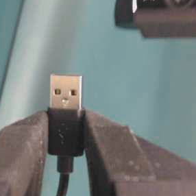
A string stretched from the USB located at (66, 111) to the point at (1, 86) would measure 31.5 cm.
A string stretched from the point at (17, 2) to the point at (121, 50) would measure 14.0 cm.
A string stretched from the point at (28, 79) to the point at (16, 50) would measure 3.2 cm.
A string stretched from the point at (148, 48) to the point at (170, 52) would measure 2.7 cm.
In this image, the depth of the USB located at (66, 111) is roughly 15.3 cm.
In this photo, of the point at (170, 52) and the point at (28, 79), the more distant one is the point at (170, 52).
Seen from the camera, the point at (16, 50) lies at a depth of 45.5 cm.
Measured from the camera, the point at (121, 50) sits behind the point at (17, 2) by 8.1 cm.
